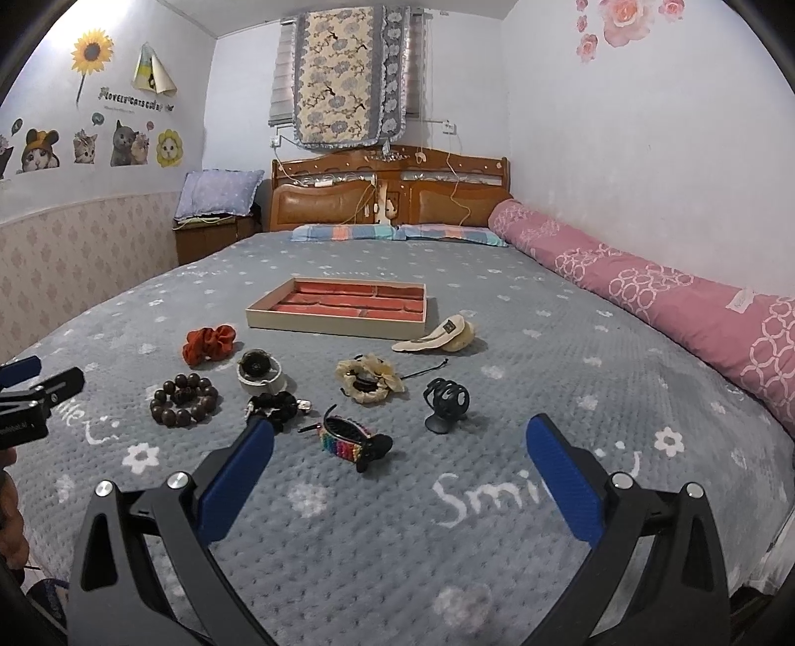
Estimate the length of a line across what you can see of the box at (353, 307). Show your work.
Real size ≈ 34.6 cm
Edges: (258, 300), (426, 313)
Size in pixels = √((426 − 258)² + (313 − 300)²) = 169 px
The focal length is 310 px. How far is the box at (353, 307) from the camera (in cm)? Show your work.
Distance from the camera = focal length × real size / size in pixels = 310 × 34.6 / 169 = 63.5 cm
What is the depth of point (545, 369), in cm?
41.2
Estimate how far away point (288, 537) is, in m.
0.17
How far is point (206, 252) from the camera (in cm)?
183.2
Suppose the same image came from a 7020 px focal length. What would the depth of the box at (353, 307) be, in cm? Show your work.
Distance from the camera = focal length × real size / size in pixels = 7020 × 34.6 / 169 = 1437.2 cm
